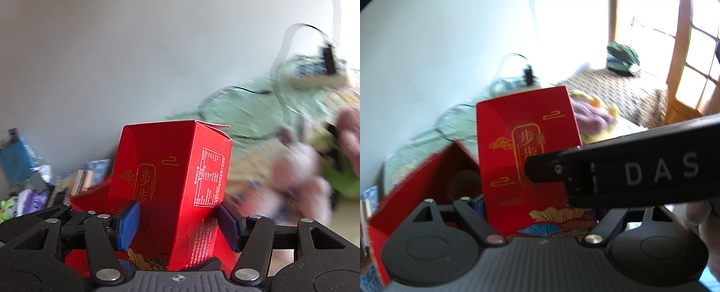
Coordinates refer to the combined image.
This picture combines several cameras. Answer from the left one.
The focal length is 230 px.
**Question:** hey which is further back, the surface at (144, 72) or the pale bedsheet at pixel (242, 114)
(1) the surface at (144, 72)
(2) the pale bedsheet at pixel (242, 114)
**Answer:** 1

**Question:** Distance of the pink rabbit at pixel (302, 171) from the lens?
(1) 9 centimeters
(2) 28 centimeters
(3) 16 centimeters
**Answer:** 2

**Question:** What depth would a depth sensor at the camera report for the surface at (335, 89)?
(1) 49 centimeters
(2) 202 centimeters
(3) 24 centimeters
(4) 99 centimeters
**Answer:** 1

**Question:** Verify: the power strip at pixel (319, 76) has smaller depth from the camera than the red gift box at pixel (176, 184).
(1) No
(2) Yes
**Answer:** 1

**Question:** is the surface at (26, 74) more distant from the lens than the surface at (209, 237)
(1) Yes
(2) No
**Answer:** 1

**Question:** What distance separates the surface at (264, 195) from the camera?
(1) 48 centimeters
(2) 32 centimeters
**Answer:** 2

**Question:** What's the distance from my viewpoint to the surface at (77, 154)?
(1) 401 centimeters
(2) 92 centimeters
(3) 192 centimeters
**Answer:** 2

